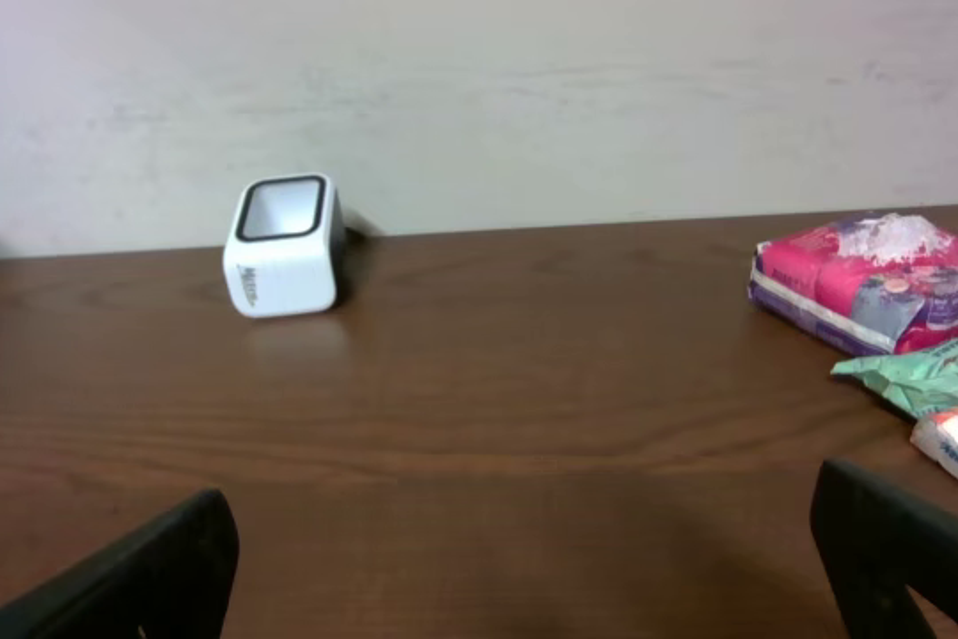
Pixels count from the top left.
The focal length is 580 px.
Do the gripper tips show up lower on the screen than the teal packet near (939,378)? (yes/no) yes
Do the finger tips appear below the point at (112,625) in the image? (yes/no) no
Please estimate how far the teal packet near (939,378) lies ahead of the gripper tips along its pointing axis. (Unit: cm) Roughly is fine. 20 cm
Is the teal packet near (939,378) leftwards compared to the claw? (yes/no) no
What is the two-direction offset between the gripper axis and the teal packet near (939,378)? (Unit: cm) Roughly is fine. 24 cm to the right; 9 cm down
